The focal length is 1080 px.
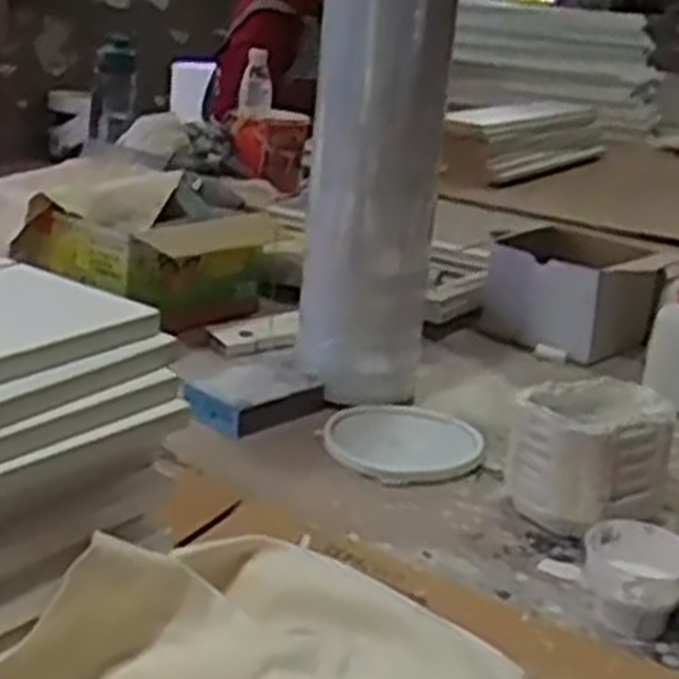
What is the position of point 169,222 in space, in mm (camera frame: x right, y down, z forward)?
(-166, -114, 1041)

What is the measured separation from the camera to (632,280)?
3.474 feet

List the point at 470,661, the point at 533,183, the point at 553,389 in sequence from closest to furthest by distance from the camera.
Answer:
the point at 470,661
the point at 553,389
the point at 533,183

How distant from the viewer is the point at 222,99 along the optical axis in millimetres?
2235

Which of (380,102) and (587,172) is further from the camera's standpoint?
(587,172)

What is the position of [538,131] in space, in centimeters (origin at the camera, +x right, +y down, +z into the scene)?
(39.7, -41.5, 213.4)

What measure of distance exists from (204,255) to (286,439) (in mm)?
249

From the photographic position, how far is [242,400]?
875 millimetres

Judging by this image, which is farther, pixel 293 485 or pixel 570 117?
pixel 570 117

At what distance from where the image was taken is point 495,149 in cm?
200.9

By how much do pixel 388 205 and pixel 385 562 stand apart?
30.4cm

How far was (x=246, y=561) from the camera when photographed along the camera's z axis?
0.56 m

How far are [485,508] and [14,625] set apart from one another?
413mm

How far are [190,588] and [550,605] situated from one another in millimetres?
263

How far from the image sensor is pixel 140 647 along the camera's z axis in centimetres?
49.1

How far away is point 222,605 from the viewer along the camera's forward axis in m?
0.53

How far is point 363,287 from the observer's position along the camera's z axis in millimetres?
909

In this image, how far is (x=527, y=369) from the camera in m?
1.09

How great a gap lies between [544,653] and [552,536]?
152 mm

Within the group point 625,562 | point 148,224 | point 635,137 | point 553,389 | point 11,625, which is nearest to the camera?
point 11,625

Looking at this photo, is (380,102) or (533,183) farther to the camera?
(533,183)

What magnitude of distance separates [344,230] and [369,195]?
36mm

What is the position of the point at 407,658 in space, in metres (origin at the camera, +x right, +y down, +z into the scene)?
(0.033, 0.153, 0.536)
